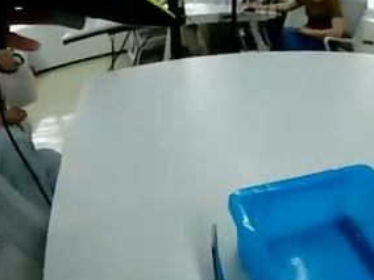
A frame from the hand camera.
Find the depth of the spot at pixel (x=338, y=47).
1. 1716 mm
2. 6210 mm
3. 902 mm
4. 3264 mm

1

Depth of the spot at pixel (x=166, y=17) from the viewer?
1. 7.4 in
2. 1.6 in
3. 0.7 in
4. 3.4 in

1

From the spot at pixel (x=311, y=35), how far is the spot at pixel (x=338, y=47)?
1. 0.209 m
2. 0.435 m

1

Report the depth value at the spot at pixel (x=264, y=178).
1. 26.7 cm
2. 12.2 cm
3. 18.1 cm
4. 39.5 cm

1

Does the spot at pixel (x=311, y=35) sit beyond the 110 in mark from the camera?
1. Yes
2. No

2

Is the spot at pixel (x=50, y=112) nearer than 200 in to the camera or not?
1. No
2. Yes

2

